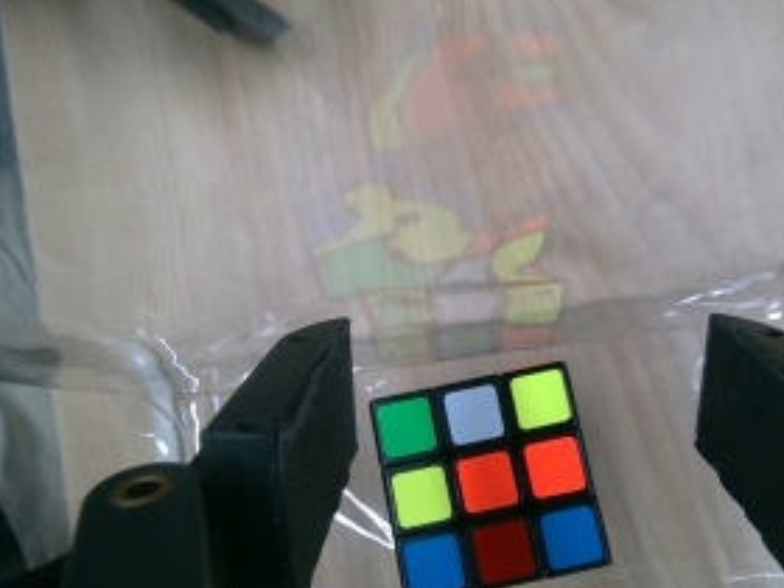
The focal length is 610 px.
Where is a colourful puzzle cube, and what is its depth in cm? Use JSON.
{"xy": [480, 449], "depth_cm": 16.3}
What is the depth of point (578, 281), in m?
0.227
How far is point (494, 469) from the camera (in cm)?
16.2
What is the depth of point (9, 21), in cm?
24.7
